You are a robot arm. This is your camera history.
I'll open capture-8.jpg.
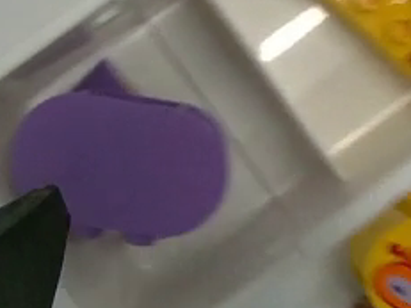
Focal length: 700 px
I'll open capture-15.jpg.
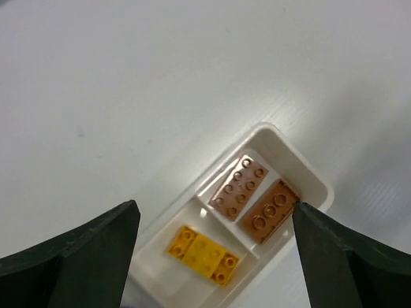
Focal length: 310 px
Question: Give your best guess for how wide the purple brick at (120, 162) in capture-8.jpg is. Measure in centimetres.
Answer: The span of the purple brick at (120, 162) in capture-8.jpg from edge to edge is 6.0 cm.

